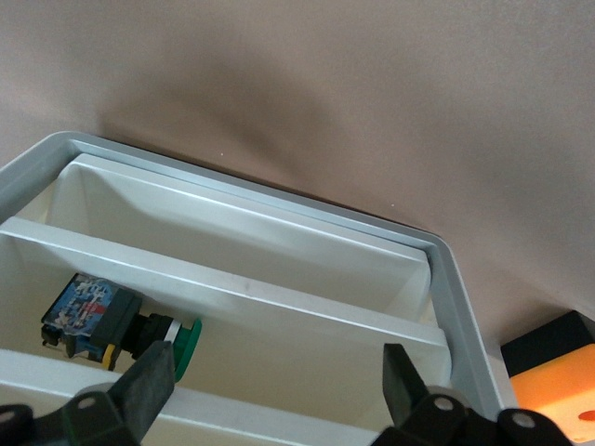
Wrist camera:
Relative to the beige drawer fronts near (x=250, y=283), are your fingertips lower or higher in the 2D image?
lower
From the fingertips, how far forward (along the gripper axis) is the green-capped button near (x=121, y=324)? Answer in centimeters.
3.1
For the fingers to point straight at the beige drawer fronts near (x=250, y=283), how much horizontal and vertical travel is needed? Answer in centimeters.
left: 1.7, up: 2.8
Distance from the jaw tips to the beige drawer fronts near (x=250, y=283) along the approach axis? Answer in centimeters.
3.5
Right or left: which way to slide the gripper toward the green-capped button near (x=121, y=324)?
left
